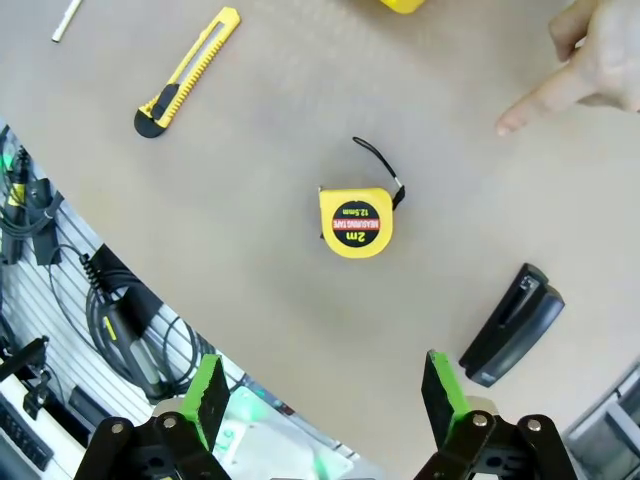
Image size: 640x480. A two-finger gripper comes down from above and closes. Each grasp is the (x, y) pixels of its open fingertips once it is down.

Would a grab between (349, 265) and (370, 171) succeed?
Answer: Yes

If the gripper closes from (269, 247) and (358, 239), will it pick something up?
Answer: No

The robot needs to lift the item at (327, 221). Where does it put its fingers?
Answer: [[311, 223], [403, 217]]

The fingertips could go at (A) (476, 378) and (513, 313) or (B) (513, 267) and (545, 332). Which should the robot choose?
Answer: B

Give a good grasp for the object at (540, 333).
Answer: [[470, 325], [517, 366]]

